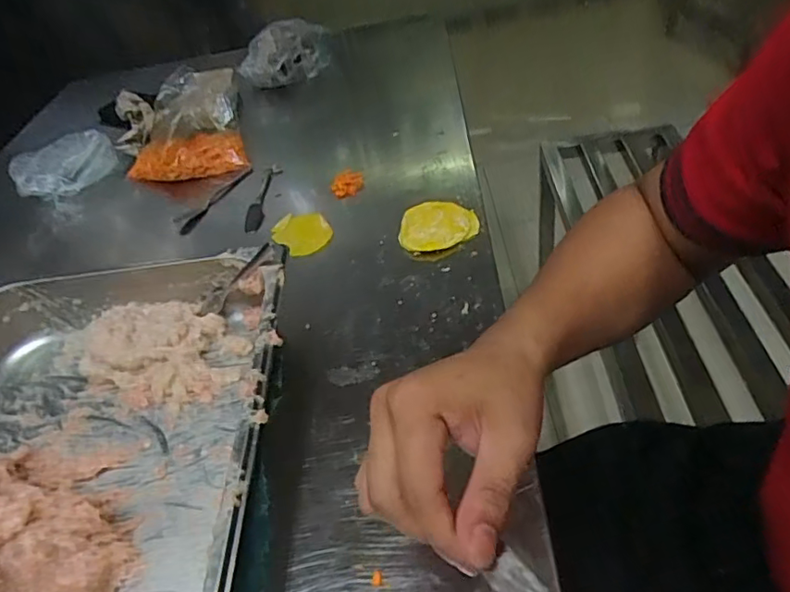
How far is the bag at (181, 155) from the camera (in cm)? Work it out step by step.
Edge pixels: (128, 172), (247, 155)
True span ≈ 16.9 cm
Span in pixels = √((247 − 128)² + (172 − 155)²) = 120 px
Focal length ≈ 560 px
Depth = focal length × true span ÷ span in pixels = 560 × 16.9 ÷ 120 = 78.9 cm
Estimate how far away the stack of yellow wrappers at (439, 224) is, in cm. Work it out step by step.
Edge pixels: (399, 231), (480, 222)
True span ≈ 8.9 cm
Span in pixels = √((480 − 399)² + (231 − 222)²) = 81 px
Depth = focal length × true span ÷ span in pixels = 560 × 8.9 ÷ 81 = 61.5 cm
